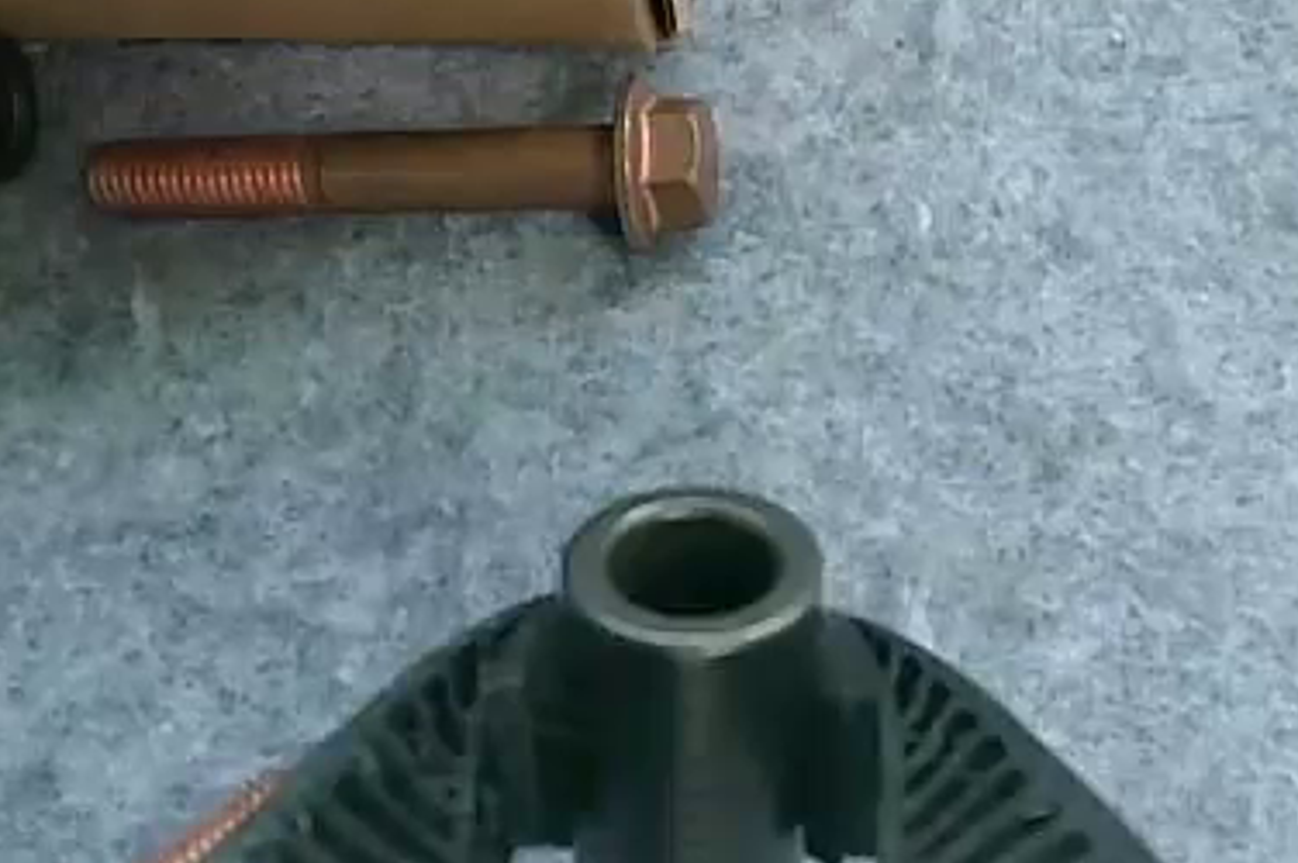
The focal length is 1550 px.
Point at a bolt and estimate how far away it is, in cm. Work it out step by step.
Pixel: (405, 170)
Edge pixels: (196, 138), (716, 170)
Size in the image = √((716 − 196)² + (170 − 138)²) = 521 px
Actual size ≈ 6.2 cm
Depth = focal length × actual size ÷ size in the image = 1550 × 6.2 ÷ 521 = 18.4 cm
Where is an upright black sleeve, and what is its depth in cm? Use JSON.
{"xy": [671, 854], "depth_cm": 11.5}
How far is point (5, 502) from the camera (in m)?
0.188
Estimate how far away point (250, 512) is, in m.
0.185
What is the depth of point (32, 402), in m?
0.192
